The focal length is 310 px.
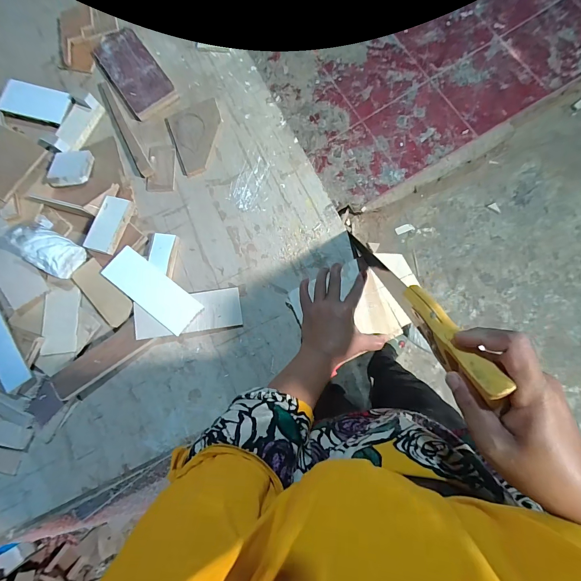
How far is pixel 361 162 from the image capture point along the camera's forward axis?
115.1 centimetres

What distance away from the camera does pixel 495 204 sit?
46.06 inches

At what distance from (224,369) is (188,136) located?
43.2 centimetres

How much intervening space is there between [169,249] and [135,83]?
0.341 m

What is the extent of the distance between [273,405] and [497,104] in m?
1.322

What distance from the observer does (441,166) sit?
1.113 meters

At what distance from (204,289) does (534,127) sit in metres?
1.406

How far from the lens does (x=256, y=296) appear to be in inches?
20.70

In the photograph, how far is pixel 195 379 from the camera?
1.672 ft

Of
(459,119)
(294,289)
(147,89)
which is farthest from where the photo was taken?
(459,119)

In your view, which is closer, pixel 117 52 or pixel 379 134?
pixel 117 52

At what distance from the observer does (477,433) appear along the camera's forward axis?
231 millimetres

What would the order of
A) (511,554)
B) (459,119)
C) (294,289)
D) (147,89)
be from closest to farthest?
(511,554) < (294,289) < (147,89) < (459,119)

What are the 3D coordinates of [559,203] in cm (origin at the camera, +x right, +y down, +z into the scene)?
(98.9, -32.1, 113.7)

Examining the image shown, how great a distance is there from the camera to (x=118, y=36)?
2.010 ft

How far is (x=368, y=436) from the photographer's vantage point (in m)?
0.356

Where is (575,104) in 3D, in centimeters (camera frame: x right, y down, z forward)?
(107.4, -69.9, 116.4)

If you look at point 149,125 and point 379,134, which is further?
point 379,134

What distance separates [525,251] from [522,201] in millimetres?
191

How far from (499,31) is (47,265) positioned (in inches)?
63.67

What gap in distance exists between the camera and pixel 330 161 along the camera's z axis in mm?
1169

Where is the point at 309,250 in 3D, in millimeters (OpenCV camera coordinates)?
(33, -69, 531)
